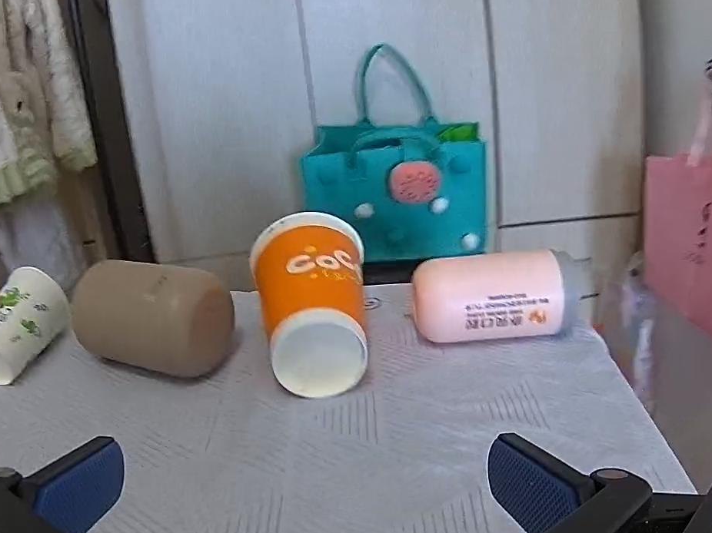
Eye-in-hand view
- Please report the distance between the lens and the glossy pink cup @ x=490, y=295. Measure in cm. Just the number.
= 37.0
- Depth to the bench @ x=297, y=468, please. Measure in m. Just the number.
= 0.302
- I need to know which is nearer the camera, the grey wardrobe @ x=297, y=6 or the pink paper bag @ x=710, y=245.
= pink paper bag
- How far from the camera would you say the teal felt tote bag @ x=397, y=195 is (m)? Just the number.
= 0.858
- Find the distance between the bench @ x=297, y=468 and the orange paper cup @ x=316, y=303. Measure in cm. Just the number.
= 10.1
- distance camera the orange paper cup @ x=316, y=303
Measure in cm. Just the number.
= 34.9
